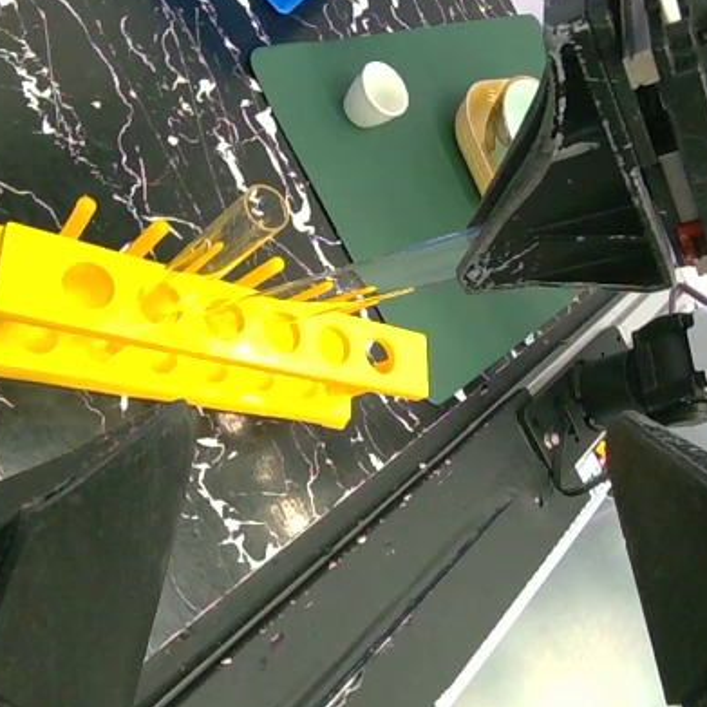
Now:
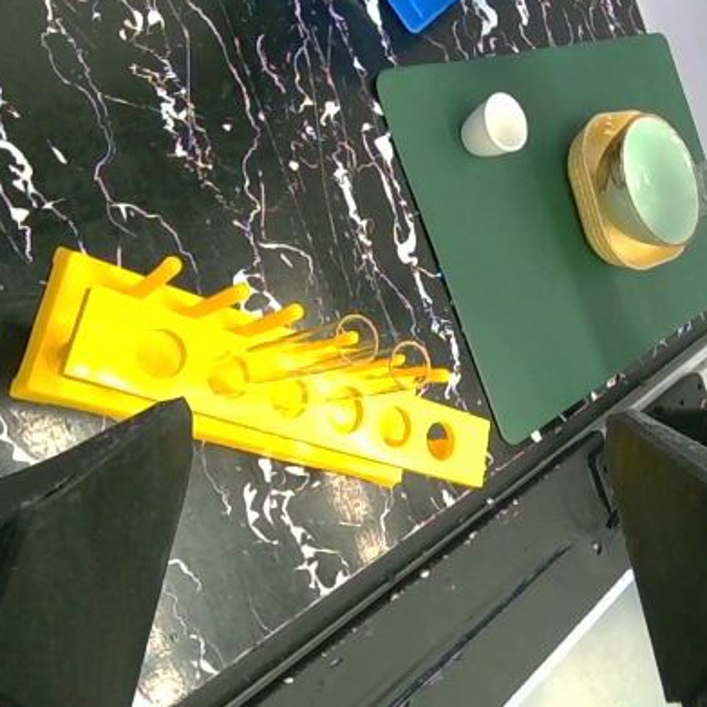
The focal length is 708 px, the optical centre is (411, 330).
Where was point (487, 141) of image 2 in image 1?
[369, 108]
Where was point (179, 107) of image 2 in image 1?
[43, 86]
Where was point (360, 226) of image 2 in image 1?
[250, 198]
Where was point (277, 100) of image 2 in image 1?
[148, 78]
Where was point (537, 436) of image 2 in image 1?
[462, 395]
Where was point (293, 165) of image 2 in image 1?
[172, 140]
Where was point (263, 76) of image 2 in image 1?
[130, 56]
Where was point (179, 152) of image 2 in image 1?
[47, 130]
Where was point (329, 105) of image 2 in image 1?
[204, 83]
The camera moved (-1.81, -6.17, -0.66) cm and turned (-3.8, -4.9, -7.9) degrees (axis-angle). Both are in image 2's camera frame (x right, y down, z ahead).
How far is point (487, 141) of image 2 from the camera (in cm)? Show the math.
Same point in image 1: (369, 108)
Lens distortion: small
With the camera's turn undone = (369, 108) rotated by (3.8, 4.9, 7.9) degrees = (464, 56)
Shift in y = 56 - 141 = -85 px
Pixels from centre = 56 - 330 = -274 px
Depth = (focal length × move down - pixels from centre × move ahead) / shift = (708 × (-6.17) - (-274) × (-0.66)) / (-85) = (-4368.36 - 180.84) / (-85) = -4549.2 / (-85) = 53.5 cm
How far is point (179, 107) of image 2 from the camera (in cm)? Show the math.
Same point in image 1: (43, 86)
Lens distortion: small
With the camera's turn undone = (43, 86) rotated by (3.8, 4.9, 7.9) degrees = (147, -1)
Shift in y = -1 - 107 = -108 px
Pixels from centre = -1 - 330 = -331 px
Depth = (focal length × move down - pixels from centre × move ahead) / shift = (708 × (-6.17) - (-331) × (-0.66)) / (-108) = (-4368.36 - 218.46) / (-108) = -4586.82 / (-108) = 42.5 cm
